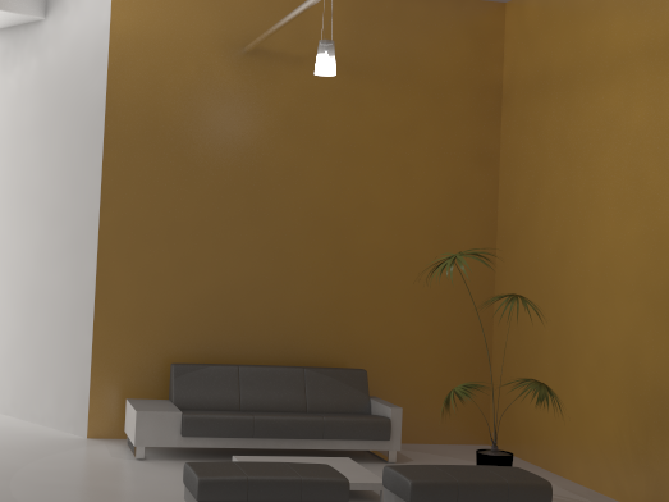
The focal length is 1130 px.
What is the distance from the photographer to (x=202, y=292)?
1089 centimetres

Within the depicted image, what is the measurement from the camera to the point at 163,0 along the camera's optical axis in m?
10.7

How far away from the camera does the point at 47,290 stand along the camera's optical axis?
11141mm

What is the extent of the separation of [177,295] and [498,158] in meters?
3.58

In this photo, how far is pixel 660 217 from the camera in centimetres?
899

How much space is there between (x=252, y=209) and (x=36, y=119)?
98.1 inches

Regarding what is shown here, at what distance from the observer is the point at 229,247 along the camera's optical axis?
1095 centimetres

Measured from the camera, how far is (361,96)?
37.1ft

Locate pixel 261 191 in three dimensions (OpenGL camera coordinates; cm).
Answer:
(-71, 58, -1104)

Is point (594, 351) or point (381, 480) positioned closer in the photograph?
point (381, 480)

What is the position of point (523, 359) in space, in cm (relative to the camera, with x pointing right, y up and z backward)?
(178, -102, -1109)

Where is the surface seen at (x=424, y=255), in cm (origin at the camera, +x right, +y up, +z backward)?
(89, -4, -1154)

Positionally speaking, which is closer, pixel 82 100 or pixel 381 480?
pixel 381 480

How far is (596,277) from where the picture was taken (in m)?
9.87

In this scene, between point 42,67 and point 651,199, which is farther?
point 42,67

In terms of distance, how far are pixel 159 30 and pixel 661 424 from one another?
5.65m

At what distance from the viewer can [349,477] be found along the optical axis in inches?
350

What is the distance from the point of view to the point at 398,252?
37.6 ft

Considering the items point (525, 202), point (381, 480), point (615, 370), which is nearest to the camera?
point (381, 480)

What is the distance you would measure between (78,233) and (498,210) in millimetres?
4238

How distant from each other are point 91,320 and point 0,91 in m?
3.02

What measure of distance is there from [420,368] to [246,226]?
2269mm

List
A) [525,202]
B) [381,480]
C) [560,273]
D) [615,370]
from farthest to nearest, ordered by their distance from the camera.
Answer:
[525,202]
[560,273]
[615,370]
[381,480]
